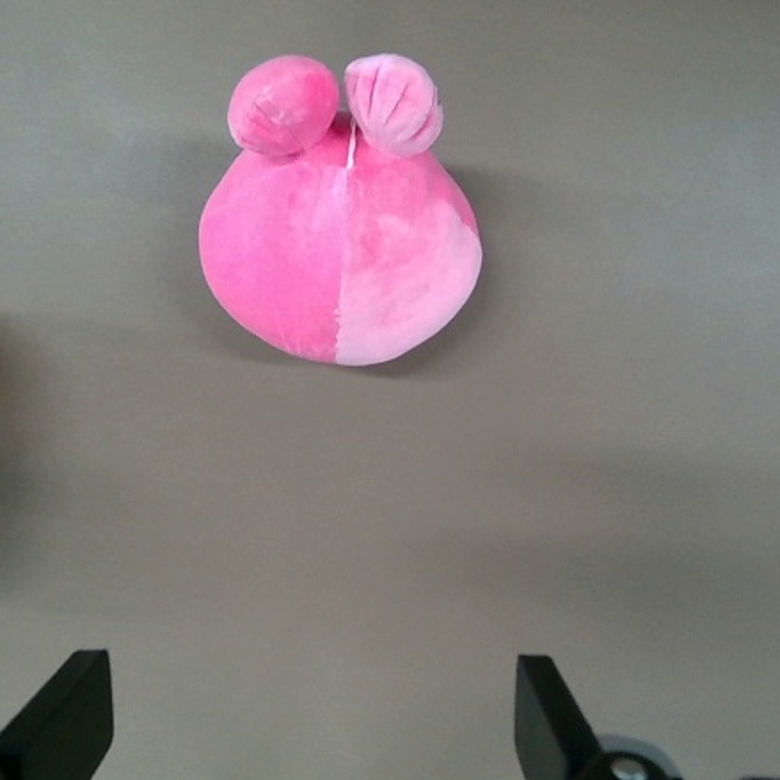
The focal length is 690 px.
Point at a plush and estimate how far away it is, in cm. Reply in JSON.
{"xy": [340, 242], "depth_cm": 38.8}
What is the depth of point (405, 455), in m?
0.566
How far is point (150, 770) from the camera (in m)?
0.638
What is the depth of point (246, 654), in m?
0.609
